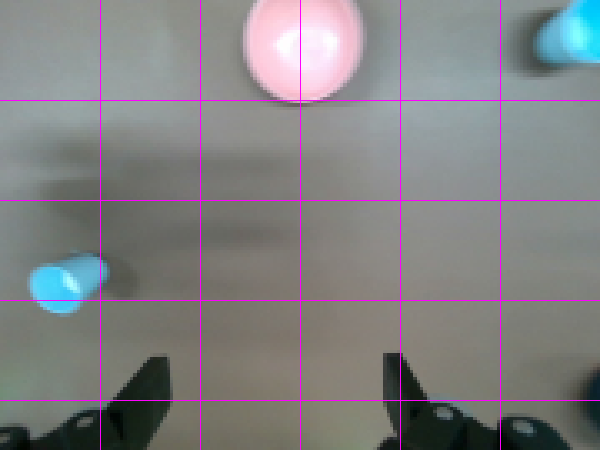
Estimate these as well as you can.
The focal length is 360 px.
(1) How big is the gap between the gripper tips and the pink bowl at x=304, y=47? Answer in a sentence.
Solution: Measured at the fingertips, my distance to the pink bowl at x=304, y=47 is 418 mm.
